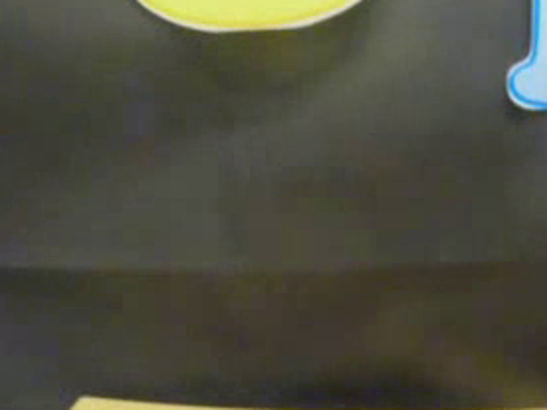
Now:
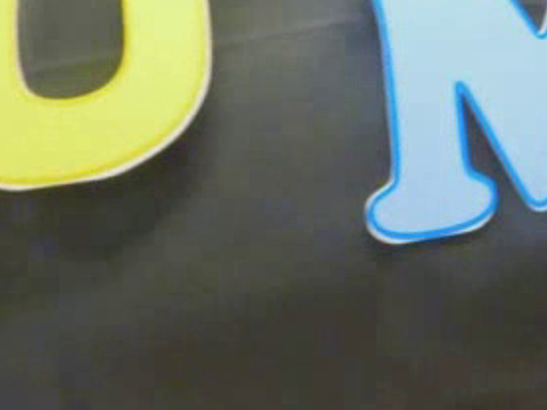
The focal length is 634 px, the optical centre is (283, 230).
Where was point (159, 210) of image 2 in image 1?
[329, 65]
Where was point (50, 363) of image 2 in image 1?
[220, 169]
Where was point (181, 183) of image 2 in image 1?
[349, 44]
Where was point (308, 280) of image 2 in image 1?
[436, 122]
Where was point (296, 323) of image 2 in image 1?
[423, 155]
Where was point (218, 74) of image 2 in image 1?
out of view
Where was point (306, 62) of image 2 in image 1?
out of view
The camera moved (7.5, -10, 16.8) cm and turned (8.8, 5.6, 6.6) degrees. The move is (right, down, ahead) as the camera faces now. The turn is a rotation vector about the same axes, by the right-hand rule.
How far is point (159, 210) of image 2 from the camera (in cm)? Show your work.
Same point in image 1: (329, 65)
Lens distortion: too large to triangulate
Depth by eye ≈ 57.5 cm
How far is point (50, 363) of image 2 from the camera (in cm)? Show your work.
Same point in image 1: (220, 169)
Lens distortion: too large to triangulate
Depth by eye ≈ 57.1 cm
